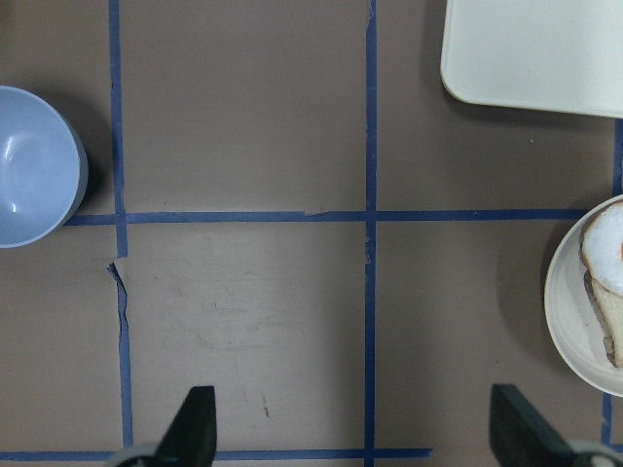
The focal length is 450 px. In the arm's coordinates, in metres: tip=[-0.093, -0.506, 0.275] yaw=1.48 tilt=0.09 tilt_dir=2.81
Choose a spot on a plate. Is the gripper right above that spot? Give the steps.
Plate: pixel (574, 326)
Going straight down, the gripper lands at: (323, 287)
Error right in the picture ≈ 0.245 m
Error up in the picture ≈ -0.043 m
Picture right, in the arm's axes = (cos(yaw), sin(yaw)) = (cos(1.48), sin(1.48)) = (0.091, 0.996)
Picture up, in the arm's axes = (-sin(yaw), cos(yaw)) = (-0.996, 0.091)
Move = error right * picture right + error up * picture up = 0.245 * (0.091, 0.996) + (-0.043) * (-0.996, 0.091) = (0.065, 0.240) m
Goal = tip + move = (-0.093, -0.506) + (0.065, 0.240) = (-0.028, -0.266) m
Distance to move = sqrt(0.065^2 + 0.240^2) = 0.249 m
Lined up (within 0.02 m)? 0.249 >= 0.02, so no
